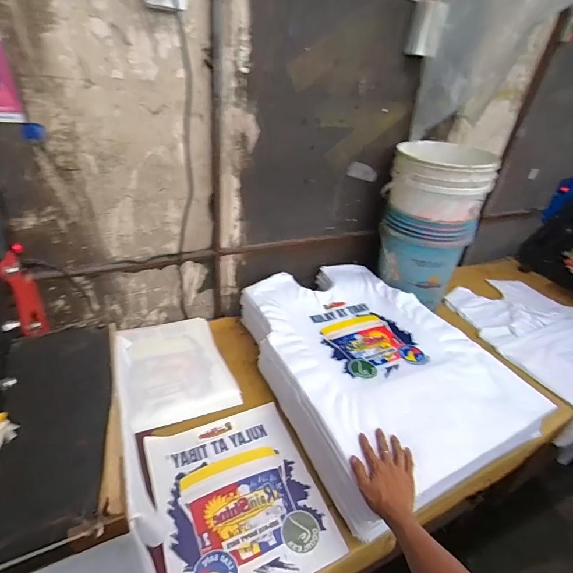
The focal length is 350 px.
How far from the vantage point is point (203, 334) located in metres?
1.10

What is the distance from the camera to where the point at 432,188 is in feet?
3.35

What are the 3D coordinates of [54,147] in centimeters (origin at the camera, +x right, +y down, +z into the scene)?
(-50.5, -30.2, 75.6)

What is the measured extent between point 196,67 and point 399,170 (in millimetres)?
674

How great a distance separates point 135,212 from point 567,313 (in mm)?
1562

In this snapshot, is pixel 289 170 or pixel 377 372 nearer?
pixel 377 372

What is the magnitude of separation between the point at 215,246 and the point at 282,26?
60.9 cm

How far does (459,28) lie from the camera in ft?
3.33

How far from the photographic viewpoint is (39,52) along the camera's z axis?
26.82 inches

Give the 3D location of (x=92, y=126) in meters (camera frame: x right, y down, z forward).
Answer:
(-0.431, -0.355, 0.772)

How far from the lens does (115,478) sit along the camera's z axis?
44.7 centimetres

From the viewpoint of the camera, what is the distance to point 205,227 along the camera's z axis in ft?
3.35

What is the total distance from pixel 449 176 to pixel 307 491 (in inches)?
36.71

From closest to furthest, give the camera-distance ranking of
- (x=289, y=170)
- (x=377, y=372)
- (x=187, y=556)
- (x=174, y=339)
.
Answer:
1. (x=187, y=556)
2. (x=377, y=372)
3. (x=174, y=339)
4. (x=289, y=170)

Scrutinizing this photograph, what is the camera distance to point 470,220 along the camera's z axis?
3.664 feet

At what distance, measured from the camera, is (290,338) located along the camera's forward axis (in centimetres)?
96.1

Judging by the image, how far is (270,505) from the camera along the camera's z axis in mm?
706

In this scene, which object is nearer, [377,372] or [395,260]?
[377,372]

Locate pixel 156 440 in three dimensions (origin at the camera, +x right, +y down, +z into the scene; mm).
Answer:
(-289, 343, 774)

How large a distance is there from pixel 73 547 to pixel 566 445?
1277 millimetres

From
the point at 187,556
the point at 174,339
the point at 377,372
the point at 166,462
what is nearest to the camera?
the point at 187,556

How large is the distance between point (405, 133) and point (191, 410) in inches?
41.74

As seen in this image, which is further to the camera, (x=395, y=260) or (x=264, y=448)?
(x=395, y=260)
